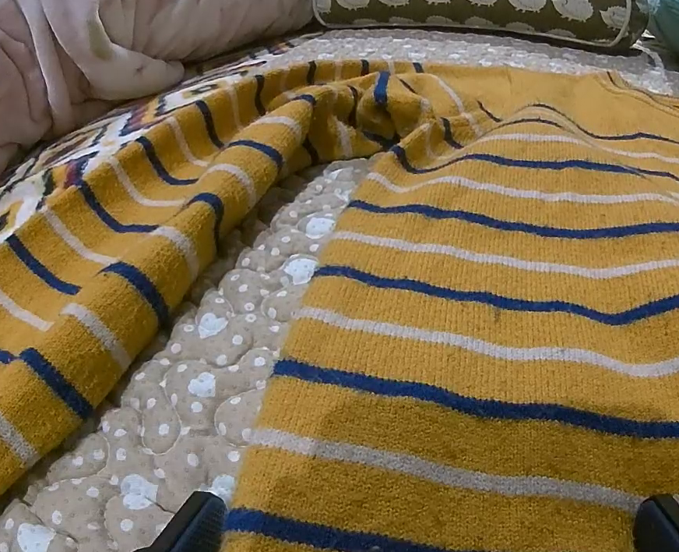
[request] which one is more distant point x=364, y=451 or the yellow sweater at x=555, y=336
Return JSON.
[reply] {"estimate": "yellow sweater at x=555, y=336"}
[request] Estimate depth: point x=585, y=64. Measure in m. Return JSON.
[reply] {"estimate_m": 0.419}
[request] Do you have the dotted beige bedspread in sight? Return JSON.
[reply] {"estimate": true}
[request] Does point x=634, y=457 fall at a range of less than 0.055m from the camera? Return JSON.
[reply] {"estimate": false}
